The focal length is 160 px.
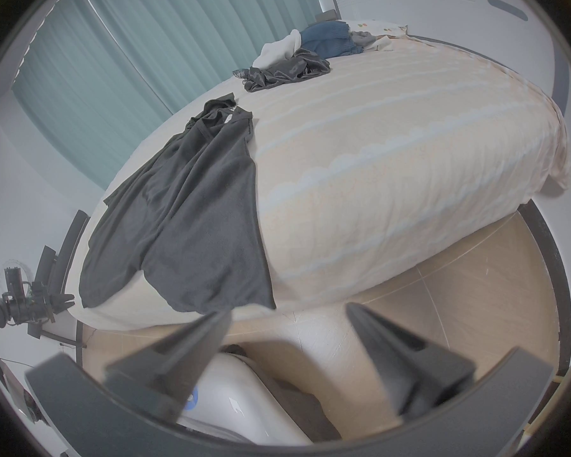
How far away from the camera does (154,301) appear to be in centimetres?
18.6

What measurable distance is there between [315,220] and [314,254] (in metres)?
0.030

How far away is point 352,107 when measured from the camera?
0.164 metres

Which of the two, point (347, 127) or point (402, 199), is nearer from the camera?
point (402, 199)

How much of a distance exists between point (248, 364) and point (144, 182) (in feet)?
1.379

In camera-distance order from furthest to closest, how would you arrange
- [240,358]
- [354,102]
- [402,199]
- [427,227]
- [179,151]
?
[240,358]
[179,151]
[354,102]
[427,227]
[402,199]

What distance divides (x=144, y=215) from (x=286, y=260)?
0.240 metres

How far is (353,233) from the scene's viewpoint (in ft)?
0.427

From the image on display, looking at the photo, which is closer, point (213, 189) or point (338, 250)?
point (338, 250)

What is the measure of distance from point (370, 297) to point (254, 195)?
0.442 meters

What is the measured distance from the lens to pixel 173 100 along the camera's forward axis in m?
1.120

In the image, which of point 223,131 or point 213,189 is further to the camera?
point 223,131

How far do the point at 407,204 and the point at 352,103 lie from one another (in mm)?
148

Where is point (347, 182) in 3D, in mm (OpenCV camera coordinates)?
(50, -37, 125)

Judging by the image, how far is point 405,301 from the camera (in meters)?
0.374

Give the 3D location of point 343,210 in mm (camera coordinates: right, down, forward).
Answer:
(46, -14, 125)

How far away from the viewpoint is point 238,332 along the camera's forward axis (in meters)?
0.501

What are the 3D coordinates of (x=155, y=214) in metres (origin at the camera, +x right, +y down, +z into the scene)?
(-0.181, -0.018, 0.191)

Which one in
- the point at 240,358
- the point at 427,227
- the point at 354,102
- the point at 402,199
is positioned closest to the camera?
the point at 402,199

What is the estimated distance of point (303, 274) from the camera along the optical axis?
0.503 ft

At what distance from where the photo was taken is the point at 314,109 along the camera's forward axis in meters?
0.188

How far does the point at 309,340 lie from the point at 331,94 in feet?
1.894

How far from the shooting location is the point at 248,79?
0.340 metres
